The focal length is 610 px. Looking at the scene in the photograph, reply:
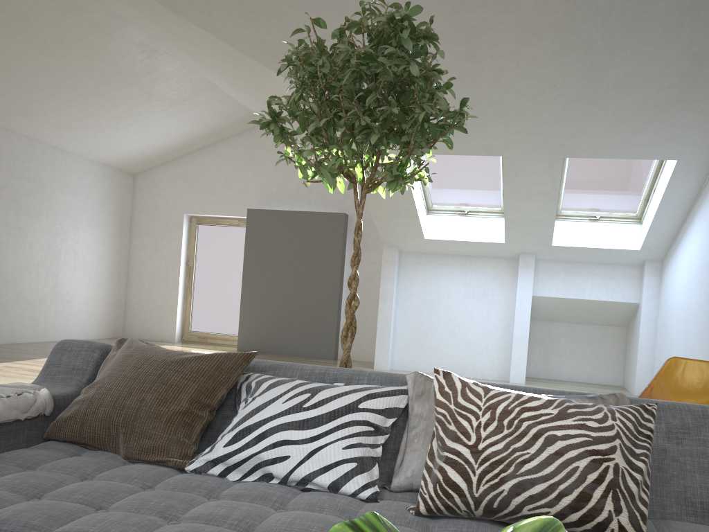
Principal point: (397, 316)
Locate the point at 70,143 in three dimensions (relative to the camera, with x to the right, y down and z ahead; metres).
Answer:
(-4.64, -2.46, 8.74)

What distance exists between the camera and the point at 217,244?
10.3 m

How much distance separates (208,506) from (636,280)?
24.6 ft

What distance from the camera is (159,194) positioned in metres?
10.3

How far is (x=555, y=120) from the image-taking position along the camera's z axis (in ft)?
18.4

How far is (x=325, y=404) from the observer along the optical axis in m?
1.68

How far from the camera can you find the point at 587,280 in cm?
806

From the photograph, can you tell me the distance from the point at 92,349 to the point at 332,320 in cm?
725

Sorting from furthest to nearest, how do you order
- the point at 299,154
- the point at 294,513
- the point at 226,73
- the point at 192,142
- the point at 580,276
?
the point at 192,142 > the point at 580,276 > the point at 226,73 > the point at 299,154 > the point at 294,513

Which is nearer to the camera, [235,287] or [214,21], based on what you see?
[214,21]

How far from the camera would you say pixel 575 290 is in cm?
810

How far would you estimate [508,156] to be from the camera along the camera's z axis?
20.4 ft

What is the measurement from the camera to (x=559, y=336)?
353 inches

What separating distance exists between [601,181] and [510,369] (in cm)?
263

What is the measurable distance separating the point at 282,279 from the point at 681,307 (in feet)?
18.6

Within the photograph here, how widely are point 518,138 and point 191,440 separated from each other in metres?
4.97

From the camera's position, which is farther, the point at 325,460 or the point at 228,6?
the point at 228,6

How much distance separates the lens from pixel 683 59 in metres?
4.73

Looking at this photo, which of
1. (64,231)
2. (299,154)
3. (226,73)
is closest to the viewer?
(299,154)

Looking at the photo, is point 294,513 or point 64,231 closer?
point 294,513

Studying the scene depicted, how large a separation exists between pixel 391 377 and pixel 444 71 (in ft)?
4.61

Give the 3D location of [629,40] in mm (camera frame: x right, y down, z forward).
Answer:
(1752, -2088, 4642)

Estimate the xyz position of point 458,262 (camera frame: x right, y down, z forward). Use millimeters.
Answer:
(845, -751, 8424)
